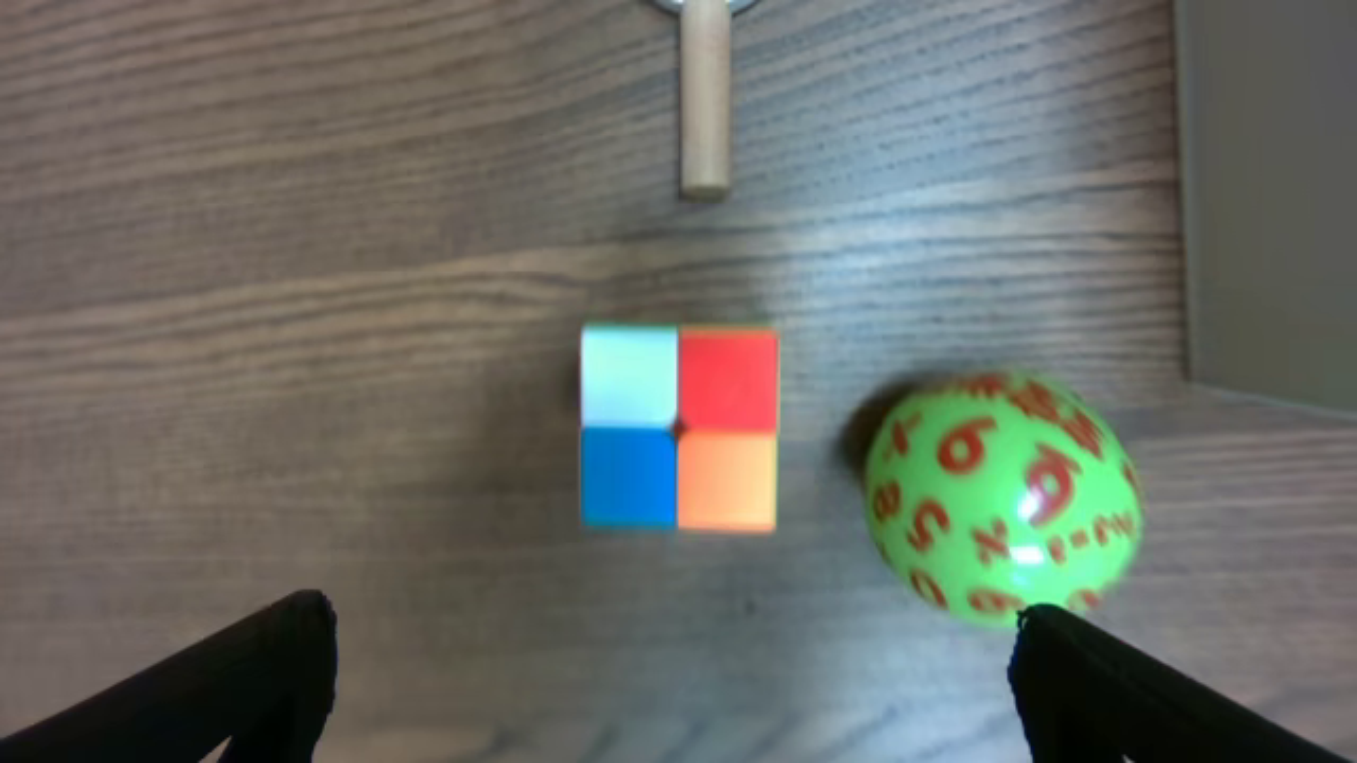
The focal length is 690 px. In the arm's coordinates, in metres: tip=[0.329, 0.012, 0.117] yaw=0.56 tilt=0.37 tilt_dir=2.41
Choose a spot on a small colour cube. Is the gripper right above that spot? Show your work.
Small colour cube: at (675, 380)
Spot straight below the gripper: (711, 490)
Gap right in the picture ~ -0.009 m
Gap up in the picture ~ 0.027 m
Picture right, in the arm's axes = (cos(yaw), sin(yaw)) = (cos(0.56), sin(0.56)) = (0.847, 0.531)
Picture up, in the arm's axes = (-sin(yaw), cos(yaw)) = (-0.531, 0.847)
Move = gap right * picture right + gap up * picture up = -0.009 * (0.847, 0.531) + 0.027 * (-0.531, 0.847) = (-0.022, 0.018) m
Goal = tip + move = (0.329, 0.012) + (-0.022, 0.018) = (0.307, 0.030) m
Length of the move = sqrt((-0.022)**2 + 0.018**2) = 0.028 m
Lined up (within 0.02 m)? 0.028 >= 0.02, so no
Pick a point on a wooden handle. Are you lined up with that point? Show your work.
Wooden handle: at (709, 107)
Spot straight below the gripper: (711, 490)
Gap right in the picture ~ -0.004 m
Gap up in the picture ~ 0.101 m
Picture right, in the arm's axes = (cos(yaw), sin(yaw)) = (cos(0.56), sin(0.56)) = (0.847, 0.531)
Picture up, in the arm's axes = (-sin(yaw), cos(yaw)) = (-0.531, 0.847)
Move = gap right * picture right + gap up * picture up = -0.004 * (0.847, 0.531) + 0.101 * (-0.531, 0.847) = (-0.057, 0.083) m
Goal = tip + move = (0.329, 0.012) + (-0.057, 0.083) = (0.272, 0.095) m
Length of the move = sqrt((-0.057)**2 + 0.083**2) = 0.101 m
Lined up (within 0.02 m)? 0.101 >= 0.02, so no
